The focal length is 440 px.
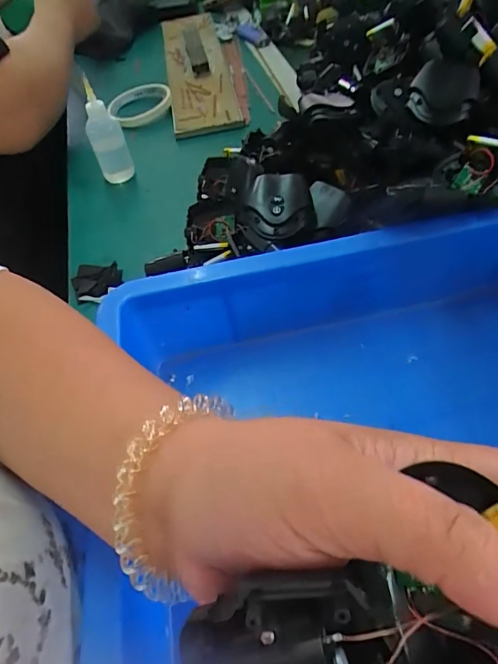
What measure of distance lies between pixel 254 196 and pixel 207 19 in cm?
65.8

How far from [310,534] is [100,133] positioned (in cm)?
50.1

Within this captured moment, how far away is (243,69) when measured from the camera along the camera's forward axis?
0.68 meters

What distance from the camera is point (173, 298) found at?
308mm

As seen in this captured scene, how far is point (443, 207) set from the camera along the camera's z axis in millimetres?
304

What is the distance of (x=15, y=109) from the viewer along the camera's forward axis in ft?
1.70

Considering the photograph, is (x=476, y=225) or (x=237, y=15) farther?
(x=237, y=15)

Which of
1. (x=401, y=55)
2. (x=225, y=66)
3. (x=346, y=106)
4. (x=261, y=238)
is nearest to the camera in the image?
(x=261, y=238)

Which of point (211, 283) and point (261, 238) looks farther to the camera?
point (261, 238)

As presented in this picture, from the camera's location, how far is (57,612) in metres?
0.18

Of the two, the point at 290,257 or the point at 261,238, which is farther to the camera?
the point at 261,238

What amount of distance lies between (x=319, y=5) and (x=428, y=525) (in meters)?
0.90

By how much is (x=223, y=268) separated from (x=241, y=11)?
77.0cm

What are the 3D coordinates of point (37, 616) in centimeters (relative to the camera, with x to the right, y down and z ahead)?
(-8.3, 11.2, 17.5)

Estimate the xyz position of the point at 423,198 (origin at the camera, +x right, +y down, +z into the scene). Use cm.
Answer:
(11.7, -9.0, 29.4)

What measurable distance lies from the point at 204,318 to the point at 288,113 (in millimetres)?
230

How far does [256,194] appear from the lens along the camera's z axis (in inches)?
13.74

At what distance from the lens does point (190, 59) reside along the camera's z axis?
686mm

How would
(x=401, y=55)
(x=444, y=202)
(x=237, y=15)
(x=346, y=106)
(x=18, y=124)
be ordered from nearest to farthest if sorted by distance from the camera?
(x=444, y=202), (x=346, y=106), (x=401, y=55), (x=18, y=124), (x=237, y=15)

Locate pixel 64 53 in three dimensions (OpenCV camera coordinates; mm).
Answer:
(-237, -357, 559)

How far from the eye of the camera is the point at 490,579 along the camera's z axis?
0.09 m

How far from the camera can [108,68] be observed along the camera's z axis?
2.480 feet

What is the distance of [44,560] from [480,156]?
1.181 feet
